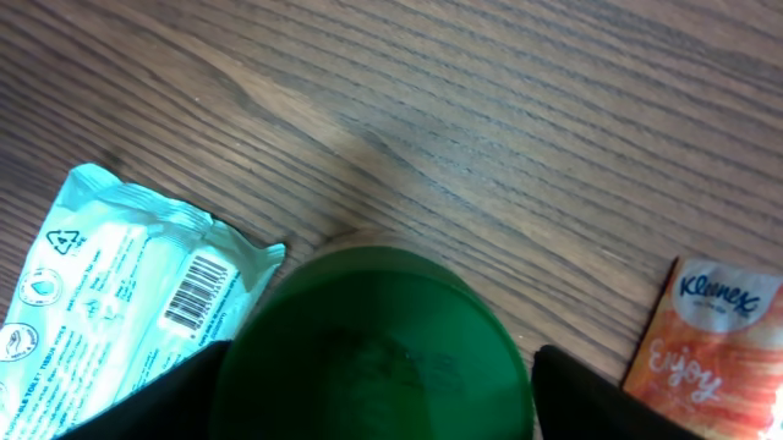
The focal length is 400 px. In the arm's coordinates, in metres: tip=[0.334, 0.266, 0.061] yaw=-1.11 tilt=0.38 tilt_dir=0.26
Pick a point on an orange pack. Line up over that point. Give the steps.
Orange pack: pixel (705, 377)
Spot straight below the gripper: (387, 364)
Offset right in the picture ≈ 0.112 m
Offset up in the picture ≈ -0.021 m
Picture right, in the arm's axes = (cos(yaw), sin(yaw)) = (cos(-1.11), sin(-1.11)) = (0.445, -0.896)
Picture up, in the arm's axes = (-sin(yaw), cos(yaw)) = (0.896, 0.445)
Move = offset right * picture right + offset up * picture up = 0.112 * (0.445, -0.896) + (-0.021) * (0.896, 0.445) = (0.031, -0.110) m
Goal = tip + move = (0.334, 0.266) + (0.031, -0.110) = (0.365, 0.156) m
Length of the move = sqrt(0.031^2 + (-0.110)^2) = 0.114 m
Lined up already (within 0.02 m)? 0.114 >= 0.02, so no
